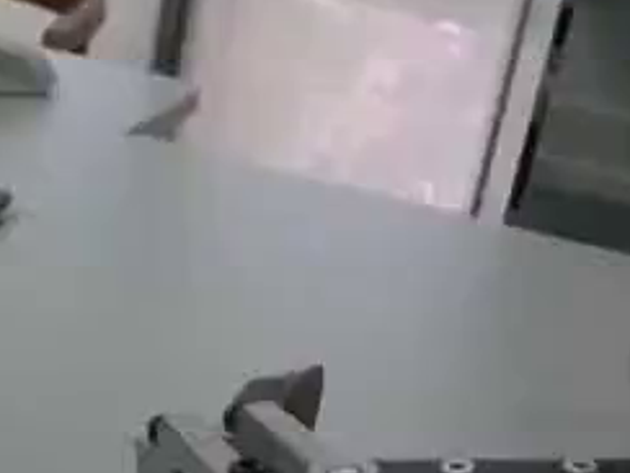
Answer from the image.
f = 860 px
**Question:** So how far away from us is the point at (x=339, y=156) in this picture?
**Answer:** 71.4 inches

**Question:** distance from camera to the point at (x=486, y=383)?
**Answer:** 16.2 inches

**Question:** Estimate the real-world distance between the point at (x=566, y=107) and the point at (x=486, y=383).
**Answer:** 45.7 inches

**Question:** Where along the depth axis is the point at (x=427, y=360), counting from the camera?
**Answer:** 16.6 inches

